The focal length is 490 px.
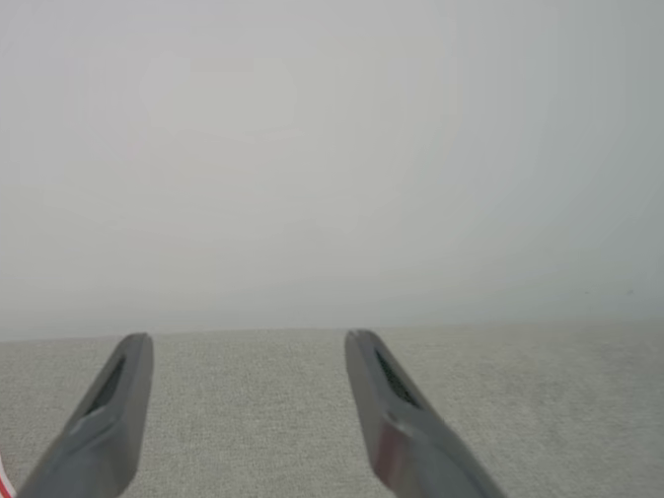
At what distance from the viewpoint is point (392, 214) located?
60.1cm

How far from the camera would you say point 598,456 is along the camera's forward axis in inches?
12.72

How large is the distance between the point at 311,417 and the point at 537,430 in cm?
14.9

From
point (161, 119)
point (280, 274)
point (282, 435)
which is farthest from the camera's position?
point (280, 274)

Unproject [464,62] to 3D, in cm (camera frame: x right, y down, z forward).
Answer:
(13.8, -19.8, 55.6)

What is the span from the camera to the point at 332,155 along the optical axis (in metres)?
0.554

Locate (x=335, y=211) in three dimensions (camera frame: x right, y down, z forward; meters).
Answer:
(0.003, -0.043, 0.581)

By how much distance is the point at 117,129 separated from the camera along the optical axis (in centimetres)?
48.2

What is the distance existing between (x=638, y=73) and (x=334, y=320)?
17.83 inches

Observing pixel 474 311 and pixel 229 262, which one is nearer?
pixel 229 262

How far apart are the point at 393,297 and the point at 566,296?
249 mm

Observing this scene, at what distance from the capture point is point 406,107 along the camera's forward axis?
556 mm

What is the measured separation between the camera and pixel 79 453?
0.234 ft

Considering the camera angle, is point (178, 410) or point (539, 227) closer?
point (178, 410)

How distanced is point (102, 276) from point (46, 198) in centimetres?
10.7

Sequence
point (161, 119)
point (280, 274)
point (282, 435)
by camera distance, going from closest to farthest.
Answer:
1. point (282, 435)
2. point (161, 119)
3. point (280, 274)

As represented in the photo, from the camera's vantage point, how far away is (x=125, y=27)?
450 mm

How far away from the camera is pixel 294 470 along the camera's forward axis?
0.285 metres

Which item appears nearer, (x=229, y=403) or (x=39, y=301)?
(x=229, y=403)

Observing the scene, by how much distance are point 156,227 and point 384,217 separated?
0.267 meters

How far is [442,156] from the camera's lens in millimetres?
590

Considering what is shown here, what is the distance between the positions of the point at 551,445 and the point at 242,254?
14.33 inches

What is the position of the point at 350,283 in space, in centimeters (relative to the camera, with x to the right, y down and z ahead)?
(2.2, 4.4, 62.1)
